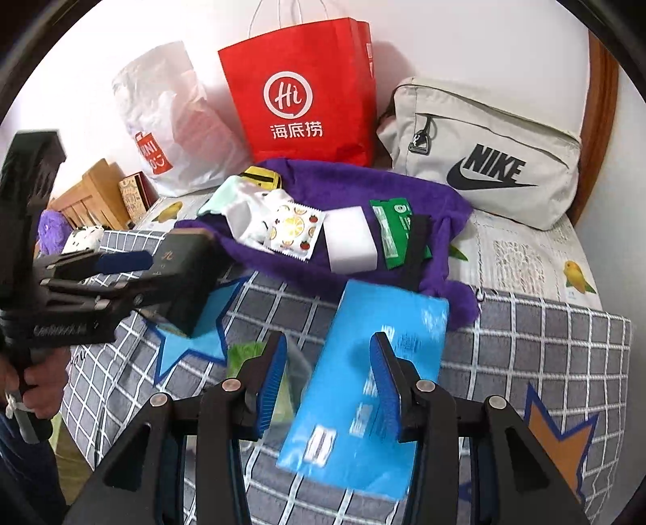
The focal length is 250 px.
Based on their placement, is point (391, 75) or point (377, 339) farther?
point (391, 75)

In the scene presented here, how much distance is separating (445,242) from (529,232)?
0.622ft

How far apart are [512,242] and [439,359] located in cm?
24.2

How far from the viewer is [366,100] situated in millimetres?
314

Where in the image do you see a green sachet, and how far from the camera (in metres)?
[389,229], 0.303 metres

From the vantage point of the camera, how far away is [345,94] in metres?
0.290

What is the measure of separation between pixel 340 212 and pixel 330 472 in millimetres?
264

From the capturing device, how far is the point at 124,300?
0.321 ft

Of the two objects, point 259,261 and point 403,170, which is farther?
point 403,170

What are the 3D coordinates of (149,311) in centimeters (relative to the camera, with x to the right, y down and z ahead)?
(-18.8, 3.9, 21.1)

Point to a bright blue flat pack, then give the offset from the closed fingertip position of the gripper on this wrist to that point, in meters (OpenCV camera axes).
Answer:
[353,367], offset (0.016, 0.026, 0.030)

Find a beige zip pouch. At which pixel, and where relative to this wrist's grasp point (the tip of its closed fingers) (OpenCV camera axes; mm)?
(484, 153), offset (214, -203, 133)

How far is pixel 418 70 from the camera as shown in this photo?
0.316 meters

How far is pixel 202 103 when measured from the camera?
35.4cm

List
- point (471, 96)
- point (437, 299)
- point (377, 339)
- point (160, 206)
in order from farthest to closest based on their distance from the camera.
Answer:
1. point (160, 206)
2. point (471, 96)
3. point (437, 299)
4. point (377, 339)

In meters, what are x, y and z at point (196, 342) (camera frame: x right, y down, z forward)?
(-0.151, 0.077, 0.248)

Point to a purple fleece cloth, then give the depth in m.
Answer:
[363, 181], 0.362 m

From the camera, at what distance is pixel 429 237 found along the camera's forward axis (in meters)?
0.285

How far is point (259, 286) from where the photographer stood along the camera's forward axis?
282 mm

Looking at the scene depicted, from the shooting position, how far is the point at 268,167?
0.408 metres

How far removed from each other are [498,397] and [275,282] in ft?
0.827

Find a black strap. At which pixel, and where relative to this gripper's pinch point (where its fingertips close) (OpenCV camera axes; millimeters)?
(418, 242), offset (105, -75, 149)
